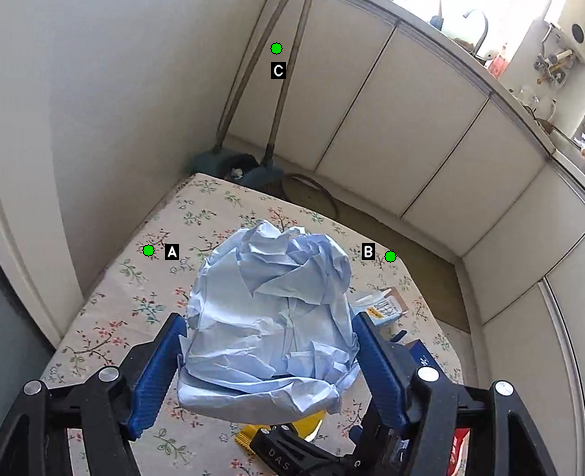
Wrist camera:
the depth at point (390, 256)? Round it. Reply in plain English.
56 centimeters from the camera.

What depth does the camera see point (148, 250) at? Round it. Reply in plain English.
The camera is 34 centimeters from point (148, 250).

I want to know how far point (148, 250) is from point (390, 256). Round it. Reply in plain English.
About 45 centimeters.

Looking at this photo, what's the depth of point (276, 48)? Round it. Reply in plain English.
About 77 centimeters from the camera.

